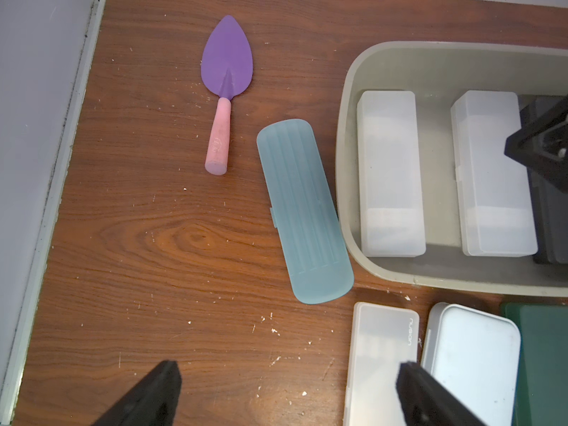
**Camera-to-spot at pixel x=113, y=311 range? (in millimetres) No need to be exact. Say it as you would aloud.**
two hundred ninety-six millimetres

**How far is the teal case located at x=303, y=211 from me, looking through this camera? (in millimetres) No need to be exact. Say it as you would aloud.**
two hundred ninety-nine millimetres

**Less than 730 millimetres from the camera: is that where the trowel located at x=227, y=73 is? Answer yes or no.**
yes

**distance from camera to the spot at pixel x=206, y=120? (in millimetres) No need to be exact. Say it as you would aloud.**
three hundred forty-seven millimetres

